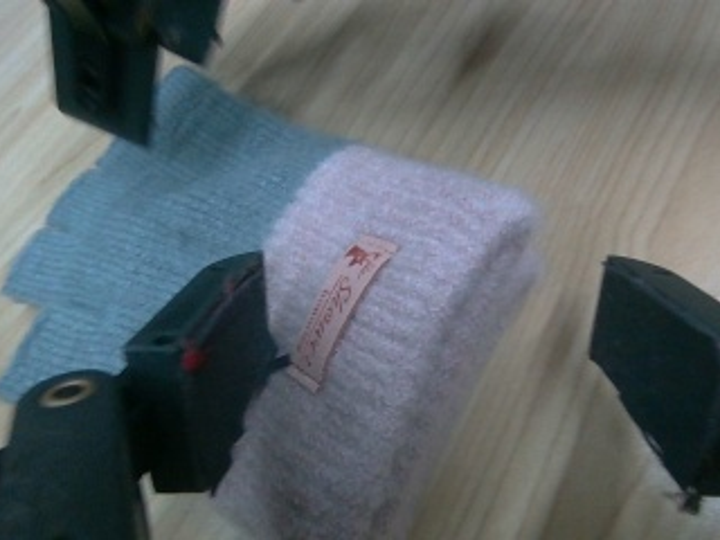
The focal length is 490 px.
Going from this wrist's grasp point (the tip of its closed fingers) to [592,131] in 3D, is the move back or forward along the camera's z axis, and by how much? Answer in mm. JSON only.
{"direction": "forward", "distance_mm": 23}

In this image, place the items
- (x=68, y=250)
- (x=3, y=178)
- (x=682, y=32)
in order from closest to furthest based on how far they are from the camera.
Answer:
1. (x=682, y=32)
2. (x=68, y=250)
3. (x=3, y=178)

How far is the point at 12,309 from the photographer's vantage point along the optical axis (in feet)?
0.591

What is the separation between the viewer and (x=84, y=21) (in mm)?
115

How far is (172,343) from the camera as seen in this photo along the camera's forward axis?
6.8cm

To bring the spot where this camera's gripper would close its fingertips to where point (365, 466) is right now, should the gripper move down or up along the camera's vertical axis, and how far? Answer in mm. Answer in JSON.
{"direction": "down", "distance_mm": 35}

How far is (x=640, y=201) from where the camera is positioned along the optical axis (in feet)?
0.394

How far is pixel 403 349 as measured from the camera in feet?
0.304

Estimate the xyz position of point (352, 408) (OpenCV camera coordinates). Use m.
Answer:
(-0.001, 0.027, 0.094)

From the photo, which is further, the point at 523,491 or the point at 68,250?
the point at 68,250

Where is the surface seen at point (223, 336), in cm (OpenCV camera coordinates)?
(-2.1, 1.0, 7.7)

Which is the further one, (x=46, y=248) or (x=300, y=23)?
(x=300, y=23)

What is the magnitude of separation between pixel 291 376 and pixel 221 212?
70 millimetres

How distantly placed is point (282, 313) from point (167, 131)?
0.344 ft

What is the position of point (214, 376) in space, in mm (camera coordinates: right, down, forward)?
(-22, 16, 74)

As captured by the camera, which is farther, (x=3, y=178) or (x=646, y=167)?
(x=3, y=178)

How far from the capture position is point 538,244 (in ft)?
0.408

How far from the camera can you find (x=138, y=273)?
14.5 cm

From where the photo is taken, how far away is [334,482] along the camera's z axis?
94 mm

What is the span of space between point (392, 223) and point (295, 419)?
45mm

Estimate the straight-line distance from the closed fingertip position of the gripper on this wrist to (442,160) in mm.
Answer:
50

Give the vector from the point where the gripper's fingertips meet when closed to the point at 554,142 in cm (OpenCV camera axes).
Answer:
(3.9, -3.8, 2.5)

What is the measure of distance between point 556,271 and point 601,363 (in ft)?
0.092

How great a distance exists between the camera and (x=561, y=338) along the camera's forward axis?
11.2 centimetres

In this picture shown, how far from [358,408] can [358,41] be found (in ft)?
0.471

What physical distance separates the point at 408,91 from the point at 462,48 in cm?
2.4

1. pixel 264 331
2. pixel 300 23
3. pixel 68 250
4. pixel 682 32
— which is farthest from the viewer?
pixel 300 23
